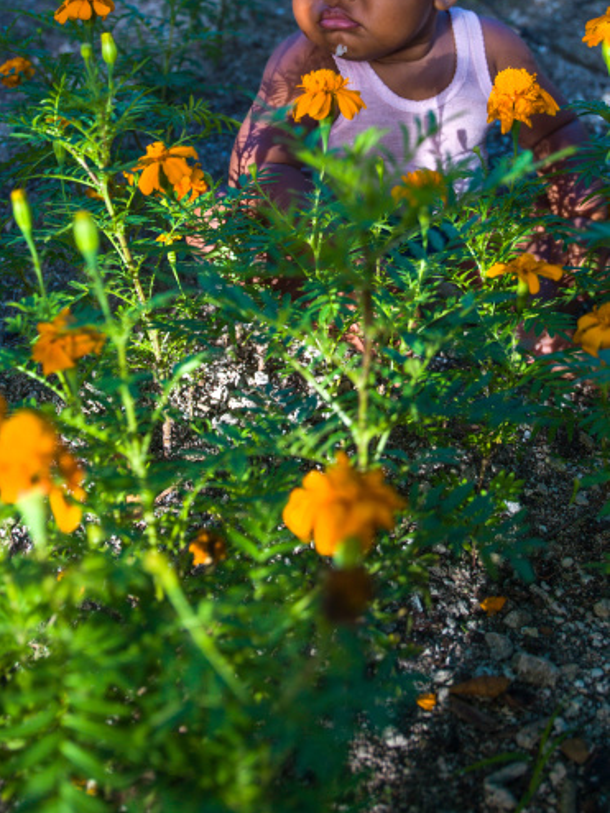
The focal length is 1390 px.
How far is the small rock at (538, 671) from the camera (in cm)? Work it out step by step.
Edges: (511, 663), (558, 677)
Real size ≈ 2.8 cm
Apparent size = sqrt((558 - 511)^2 + (677 - 663)^2) = 49 px
Depth = focal length * real size / apparent size = 1390 * 2.8 / 49 = 79.4 cm
